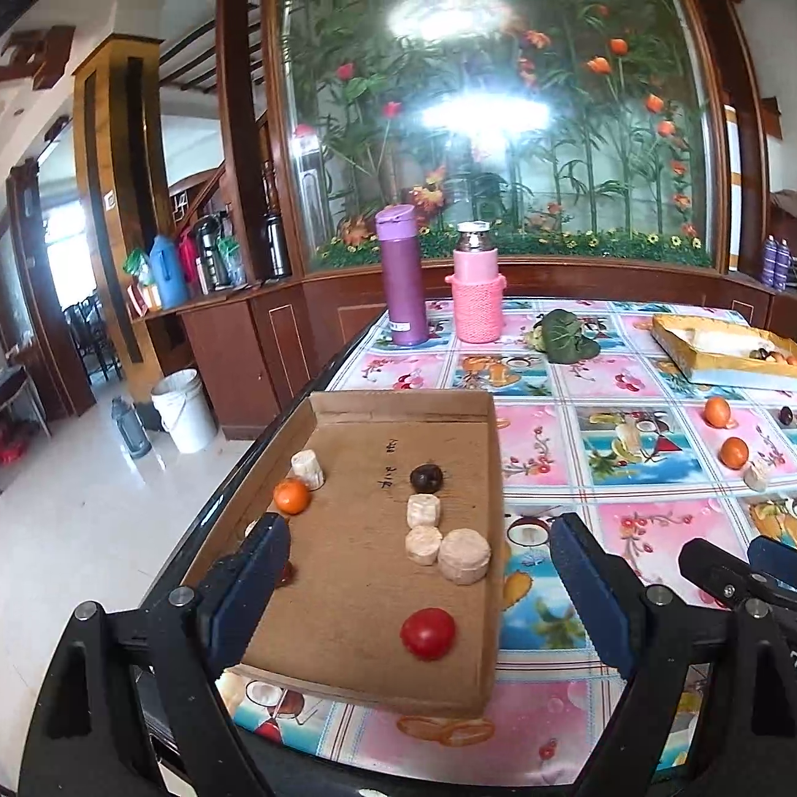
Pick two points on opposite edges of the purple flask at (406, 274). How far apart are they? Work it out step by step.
Actual size ≈ 6.1 cm
Edges: (382, 277), (421, 273)
Size in the image = √((421 − 382)² + (277 − 273)²) = 39 px
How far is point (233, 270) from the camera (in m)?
1.514
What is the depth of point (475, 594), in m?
0.225
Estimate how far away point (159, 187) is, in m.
1.483
